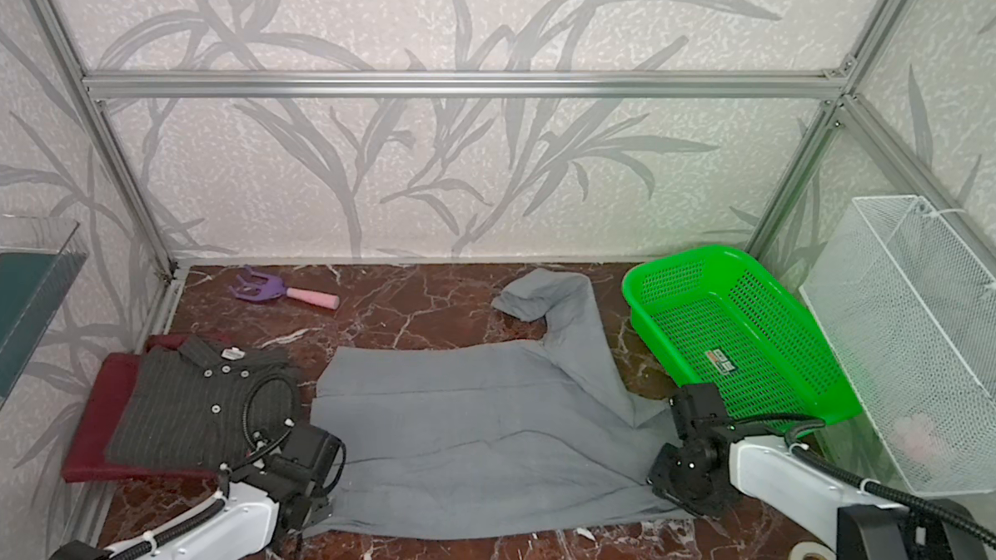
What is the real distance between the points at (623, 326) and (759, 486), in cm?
54.9
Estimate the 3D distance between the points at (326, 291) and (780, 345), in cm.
83.6
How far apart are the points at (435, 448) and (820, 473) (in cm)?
54.7
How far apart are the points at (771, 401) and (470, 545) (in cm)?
57.0
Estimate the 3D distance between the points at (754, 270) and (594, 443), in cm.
45.9
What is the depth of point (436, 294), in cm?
120.2
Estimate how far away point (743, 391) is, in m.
1.045
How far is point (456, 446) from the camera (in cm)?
98.3
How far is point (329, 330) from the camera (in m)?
1.144
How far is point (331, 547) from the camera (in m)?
0.885
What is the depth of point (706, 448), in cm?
68.7
